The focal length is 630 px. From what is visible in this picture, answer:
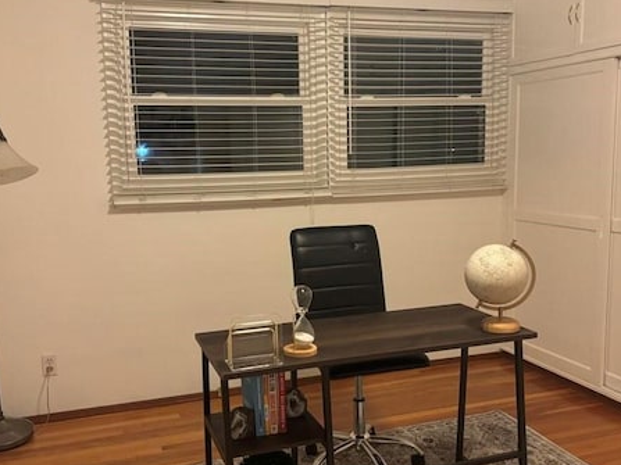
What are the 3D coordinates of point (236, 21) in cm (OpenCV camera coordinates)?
(-40, -116, 345)

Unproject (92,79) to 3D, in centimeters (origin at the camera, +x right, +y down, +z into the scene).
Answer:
(-113, -79, 325)

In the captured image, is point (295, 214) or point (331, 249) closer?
point (331, 249)

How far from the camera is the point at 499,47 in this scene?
402 cm

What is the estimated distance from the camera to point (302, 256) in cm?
275

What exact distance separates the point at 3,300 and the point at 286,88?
1.91m

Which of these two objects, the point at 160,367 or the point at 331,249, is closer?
the point at 331,249

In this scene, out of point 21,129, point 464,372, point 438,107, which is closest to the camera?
point 464,372

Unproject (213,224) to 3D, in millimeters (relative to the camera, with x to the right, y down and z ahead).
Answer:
(-550, -47, 3549)

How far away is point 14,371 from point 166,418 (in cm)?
83

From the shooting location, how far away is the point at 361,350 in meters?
2.11

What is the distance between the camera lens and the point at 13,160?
2732 mm

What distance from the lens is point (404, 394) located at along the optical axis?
11.9ft

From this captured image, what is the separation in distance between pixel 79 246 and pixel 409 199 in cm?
197

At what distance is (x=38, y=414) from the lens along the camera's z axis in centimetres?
334

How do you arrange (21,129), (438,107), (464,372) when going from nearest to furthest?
(464,372) → (21,129) → (438,107)

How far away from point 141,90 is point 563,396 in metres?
2.88

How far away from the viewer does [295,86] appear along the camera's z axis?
3.65 meters

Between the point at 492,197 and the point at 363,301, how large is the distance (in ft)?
5.72

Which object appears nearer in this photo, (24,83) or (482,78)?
(24,83)

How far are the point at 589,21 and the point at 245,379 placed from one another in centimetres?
270

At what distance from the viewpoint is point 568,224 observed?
3640 millimetres

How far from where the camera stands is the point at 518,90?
399 cm
